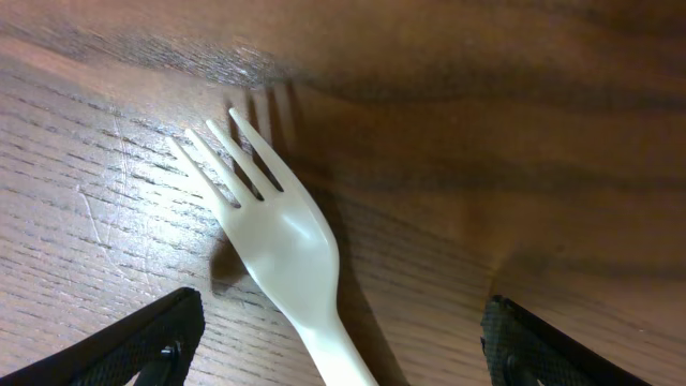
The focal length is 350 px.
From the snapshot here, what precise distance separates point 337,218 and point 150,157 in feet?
0.17

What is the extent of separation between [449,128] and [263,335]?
82 mm

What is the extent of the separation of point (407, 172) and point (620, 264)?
0.06m

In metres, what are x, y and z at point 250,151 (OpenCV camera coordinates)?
(-0.022, -0.010, 0.087)

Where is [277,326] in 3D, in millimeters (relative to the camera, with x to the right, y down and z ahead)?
(-19, 41, 106)

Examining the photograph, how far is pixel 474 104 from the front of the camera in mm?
79

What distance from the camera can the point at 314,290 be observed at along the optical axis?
0.312 ft

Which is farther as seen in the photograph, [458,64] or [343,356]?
[343,356]

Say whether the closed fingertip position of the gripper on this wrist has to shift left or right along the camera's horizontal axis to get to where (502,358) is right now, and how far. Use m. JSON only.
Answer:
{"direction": "right", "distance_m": 0.039}

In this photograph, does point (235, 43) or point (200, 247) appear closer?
point (235, 43)

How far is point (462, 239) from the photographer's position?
3.58 inches

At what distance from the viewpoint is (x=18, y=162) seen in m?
0.09

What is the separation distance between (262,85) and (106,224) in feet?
0.20

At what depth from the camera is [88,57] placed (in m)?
0.08

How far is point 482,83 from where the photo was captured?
0.08 m

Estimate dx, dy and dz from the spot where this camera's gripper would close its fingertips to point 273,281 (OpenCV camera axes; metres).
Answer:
(-0.018, -0.010, 0.000)

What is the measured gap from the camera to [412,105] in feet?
0.26

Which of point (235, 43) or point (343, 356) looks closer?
point (235, 43)

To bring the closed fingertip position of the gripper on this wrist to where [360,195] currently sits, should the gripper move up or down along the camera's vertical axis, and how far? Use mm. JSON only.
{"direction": "up", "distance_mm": 34}

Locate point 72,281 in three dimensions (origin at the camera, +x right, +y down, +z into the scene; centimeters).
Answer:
(-8.2, 2.8, 10.6)

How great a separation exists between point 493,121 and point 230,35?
2.46 inches

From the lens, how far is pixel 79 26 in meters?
0.08

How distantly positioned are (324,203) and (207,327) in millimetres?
57

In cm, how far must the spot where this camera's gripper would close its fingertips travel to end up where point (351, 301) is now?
0.7

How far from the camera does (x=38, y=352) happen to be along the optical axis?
11.8cm
